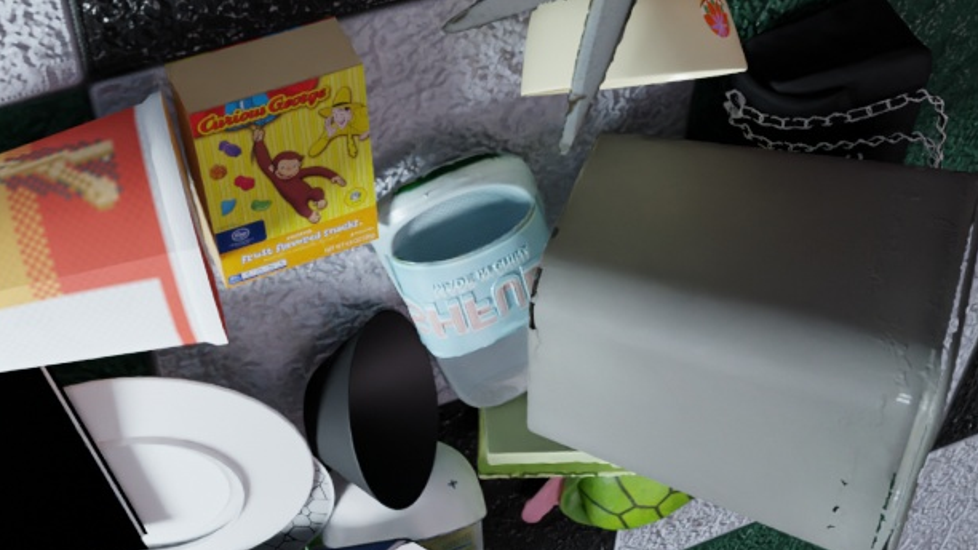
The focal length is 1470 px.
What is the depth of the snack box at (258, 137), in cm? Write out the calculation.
Endpoints: (256, 39), (314, 260)
Actual size ≈ 11.8 cm
Size in pixels = sqrt((314 - 256)^2 + (260 - 39)^2) = 228 px
Distance = focal length * actual size / size in pixels = 1470 * 11.8 / 228 = 76.1 cm
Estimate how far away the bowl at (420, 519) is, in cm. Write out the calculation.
Endpoints: (321, 533), (479, 481)
Actual size ≈ 11.3 cm
Size in pixels = sqrt((479 - 321)^2 + (533 - 481)^2) = 166 px
Distance = focal length * actual size / size in pixels = 1470 * 11.3 / 166 = 100.1 cm
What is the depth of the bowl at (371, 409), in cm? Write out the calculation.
Endpoints: (391, 308), (391, 509)
Actual size ≈ 12.6 cm
Size in pixels = 509 - 308 = 201 px
Distance = focal length * actual size / size in pixels = 1470 * 12.6 / 201 = 92.1 cm
